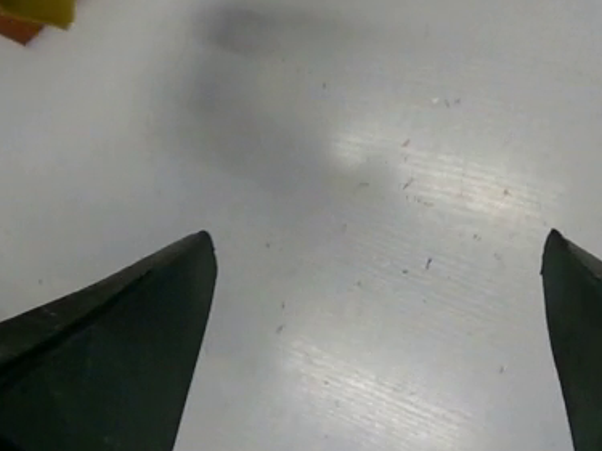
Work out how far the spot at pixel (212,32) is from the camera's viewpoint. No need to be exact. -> The distance between the lens and the spot at pixel (212,32) is 20 in.
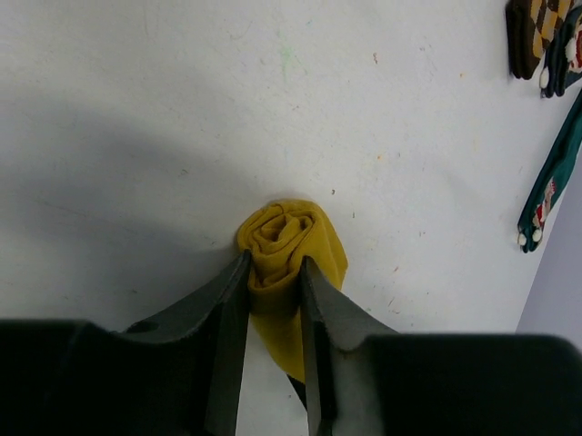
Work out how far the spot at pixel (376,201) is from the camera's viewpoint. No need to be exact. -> The distance between the lens and the spot at pixel (376,201) is 9 in.
